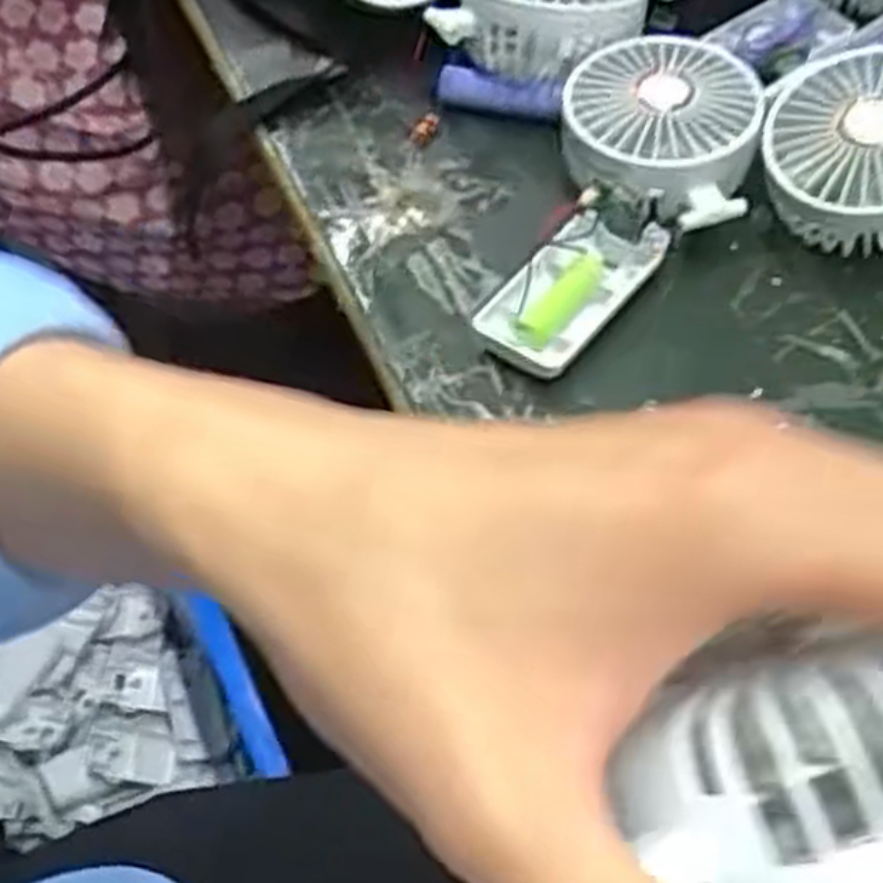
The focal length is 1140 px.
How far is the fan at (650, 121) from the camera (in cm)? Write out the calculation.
Edge pixels: (560, 130), (761, 130)
Actual size ≈ 9.1 cm
Size in pixels = 761 - 560 = 201 px
Depth = focal length * actual size / size in pixels = 1140 * 9.1 / 201 = 51.6 cm
